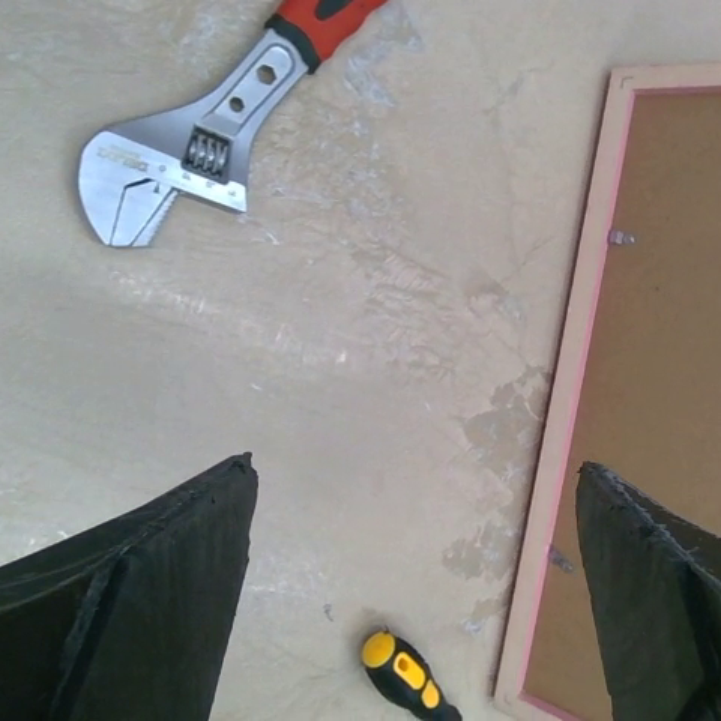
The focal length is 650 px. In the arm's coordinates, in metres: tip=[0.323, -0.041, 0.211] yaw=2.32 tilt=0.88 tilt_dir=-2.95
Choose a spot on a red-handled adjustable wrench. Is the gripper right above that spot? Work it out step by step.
Red-handled adjustable wrench: at (203, 143)
Going straight down, the gripper lands at: (211, 372)
Offset right in the image: about -0.004 m
Offset up in the image: about 0.104 m
Image right, in the arm's axes = (cos(yaw), sin(yaw)) = (cos(2.32), sin(2.32)) = (-0.681, 0.732)
Image up, in the arm's axes = (-sin(yaw), cos(yaw)) = (-0.732, -0.681)
Move = offset right * image right + offset up * image up = -0.004 * (-0.681, 0.732) + 0.104 * (-0.732, -0.681) = (-0.073, -0.074) m
New position = tip + move = (0.323, -0.041) + (-0.073, -0.074) = (0.250, -0.115) m
Distance to move = sqrt((-0.073)^2 + (-0.074)^2) = 0.104 m
Lined up (within 0.02 m)? 0.104 >= 0.02, so no
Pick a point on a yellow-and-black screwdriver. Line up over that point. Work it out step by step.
Yellow-and-black screwdriver: at (406, 676)
Going straight down, the gripper lands at: (211, 372)
Offset right in the image: about 0.096 m
Offset up in the image: about -0.179 m
Image right, in the arm's axes = (cos(yaw), sin(yaw)) = (cos(2.32), sin(2.32)) = (-0.681, 0.732)
Image up, in the arm's axes = (-sin(yaw), cos(yaw)) = (-0.732, -0.681)
Move = offset right * image right + offset up * image up = 0.096 * (-0.681, 0.732) + (-0.179) * (-0.732, -0.681) = (0.066, 0.192) m
New position = tip + move = (0.323, -0.041) + (0.066, 0.192) = (0.389, 0.151) m
Distance to move = sqrt(0.066^2 + 0.192^2) = 0.203 m
Already lined up (within 0.02 m)? 0.203 >= 0.02, so no
